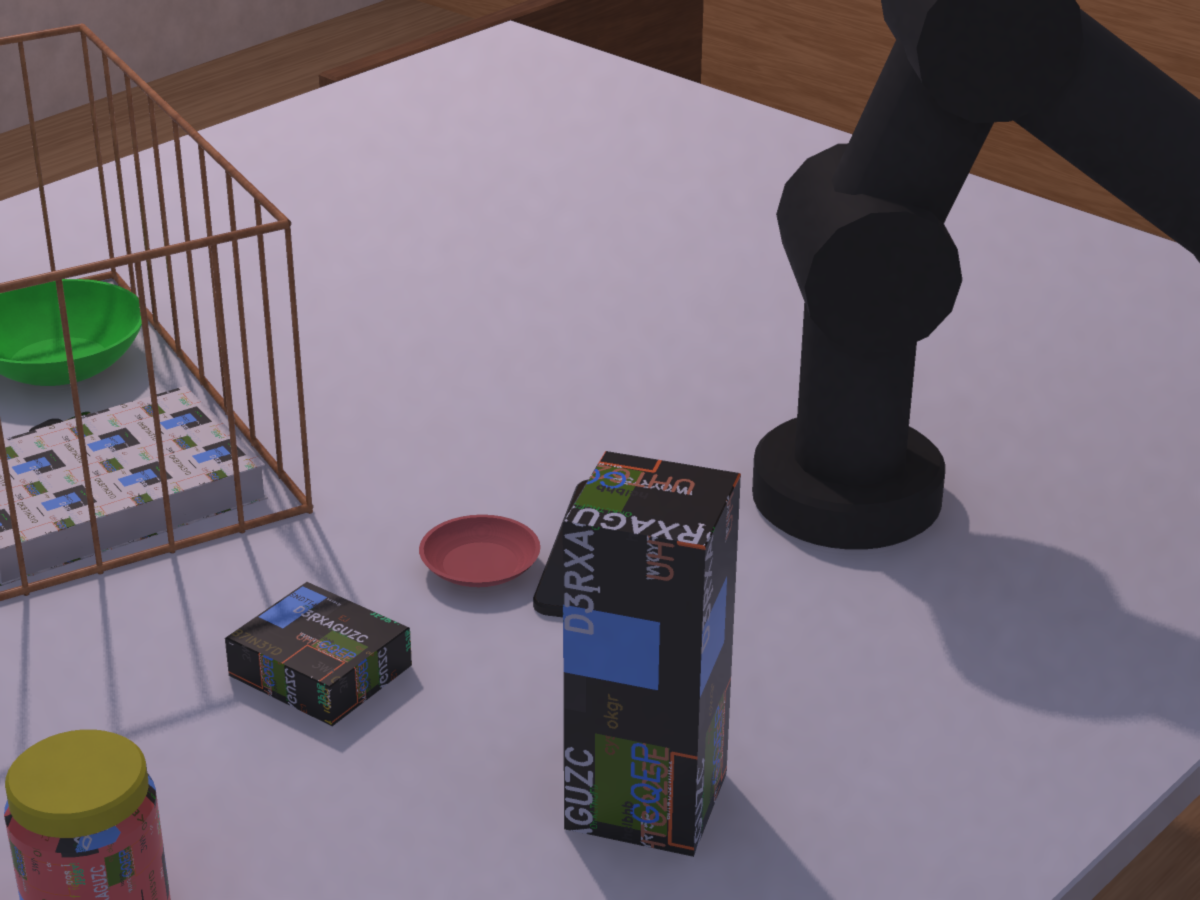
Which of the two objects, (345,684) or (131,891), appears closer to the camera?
(131,891)

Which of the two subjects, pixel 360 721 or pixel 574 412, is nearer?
pixel 360 721

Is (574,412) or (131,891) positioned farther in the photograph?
(574,412)

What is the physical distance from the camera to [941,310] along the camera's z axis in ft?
4.204

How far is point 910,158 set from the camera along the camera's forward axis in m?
1.246

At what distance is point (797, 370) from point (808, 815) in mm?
499

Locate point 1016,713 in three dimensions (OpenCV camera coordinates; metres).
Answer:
(0.242, 0.153, 1.216)

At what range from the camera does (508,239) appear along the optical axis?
175.4 cm

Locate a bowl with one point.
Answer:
[40, 332]

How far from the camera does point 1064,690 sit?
123.4cm

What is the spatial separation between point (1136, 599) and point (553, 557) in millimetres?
368

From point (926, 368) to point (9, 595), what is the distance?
684mm

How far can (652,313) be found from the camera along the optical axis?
164.1 cm

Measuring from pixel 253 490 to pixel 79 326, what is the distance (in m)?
0.283

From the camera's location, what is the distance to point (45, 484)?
1.371 metres

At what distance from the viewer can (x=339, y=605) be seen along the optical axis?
1.253m

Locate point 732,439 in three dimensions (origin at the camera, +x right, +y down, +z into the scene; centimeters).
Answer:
(9.4, -0.7, 147.8)

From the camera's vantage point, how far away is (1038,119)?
123.6cm
